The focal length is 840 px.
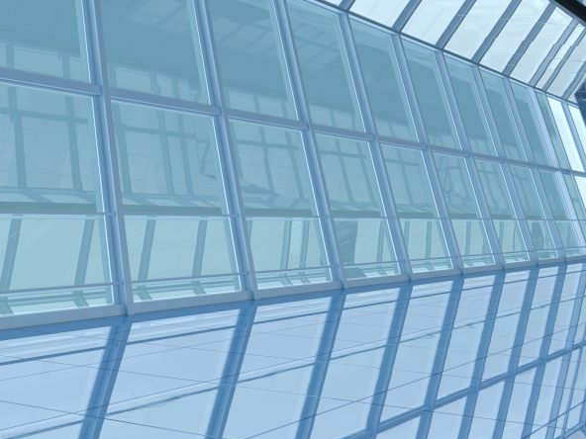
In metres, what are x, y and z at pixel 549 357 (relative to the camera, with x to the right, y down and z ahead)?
(1.79, 0.93, 6.23)

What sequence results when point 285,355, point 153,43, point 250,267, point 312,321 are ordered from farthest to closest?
point 153,43, point 250,267, point 312,321, point 285,355

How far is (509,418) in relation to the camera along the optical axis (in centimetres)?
439

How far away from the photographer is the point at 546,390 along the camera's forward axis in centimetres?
508

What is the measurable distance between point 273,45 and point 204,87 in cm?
511

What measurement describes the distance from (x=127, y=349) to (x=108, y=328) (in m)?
1.25

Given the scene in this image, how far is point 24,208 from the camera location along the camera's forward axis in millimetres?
54848

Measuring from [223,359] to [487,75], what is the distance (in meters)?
36.0

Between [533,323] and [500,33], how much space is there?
686cm

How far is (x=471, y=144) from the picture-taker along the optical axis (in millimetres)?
37306

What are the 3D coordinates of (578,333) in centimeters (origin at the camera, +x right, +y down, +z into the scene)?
(241, 94, 748)

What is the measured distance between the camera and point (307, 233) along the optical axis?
4165 cm

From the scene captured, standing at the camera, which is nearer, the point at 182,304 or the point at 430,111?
the point at 182,304

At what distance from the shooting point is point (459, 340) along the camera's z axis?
707cm

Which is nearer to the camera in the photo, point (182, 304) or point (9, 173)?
point (182, 304)

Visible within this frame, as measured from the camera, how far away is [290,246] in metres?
42.5

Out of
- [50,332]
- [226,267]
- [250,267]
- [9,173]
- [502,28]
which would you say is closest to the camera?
[50,332]

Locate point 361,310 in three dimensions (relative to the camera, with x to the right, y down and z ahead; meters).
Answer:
(0.72, 0.89, 9.30)

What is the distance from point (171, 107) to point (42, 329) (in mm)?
3352

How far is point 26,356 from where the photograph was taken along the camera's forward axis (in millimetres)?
6364

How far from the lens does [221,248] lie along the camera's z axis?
4618 centimetres

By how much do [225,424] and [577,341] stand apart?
3683 mm

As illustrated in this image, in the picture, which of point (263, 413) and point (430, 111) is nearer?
point (263, 413)
